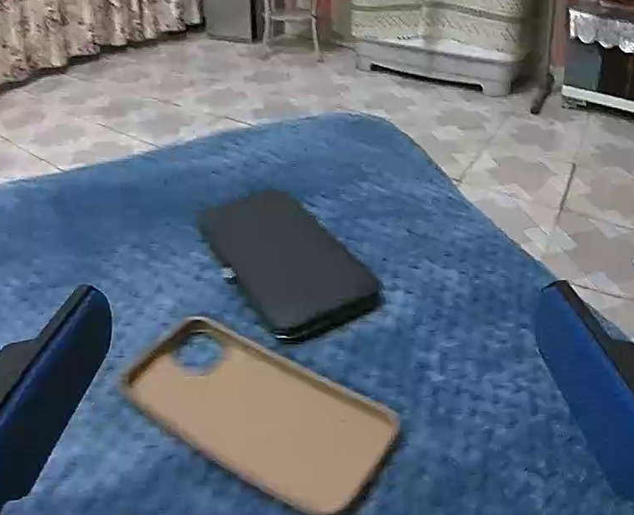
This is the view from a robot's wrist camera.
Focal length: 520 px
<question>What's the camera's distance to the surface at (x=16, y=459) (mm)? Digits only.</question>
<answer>70</answer>
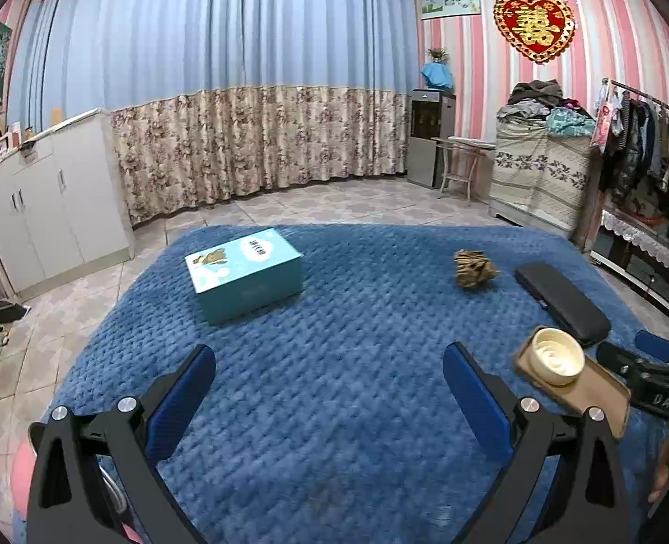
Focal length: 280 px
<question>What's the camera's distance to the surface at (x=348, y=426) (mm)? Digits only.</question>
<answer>169</answer>
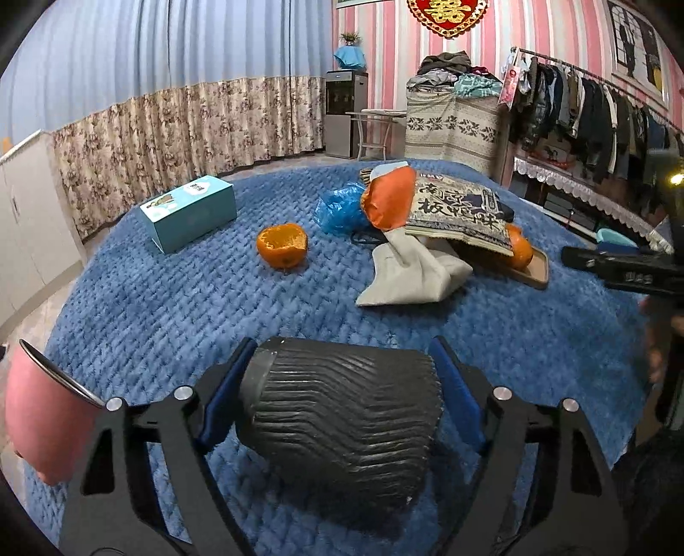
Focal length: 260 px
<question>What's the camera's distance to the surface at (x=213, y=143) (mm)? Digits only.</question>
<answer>1985</answer>
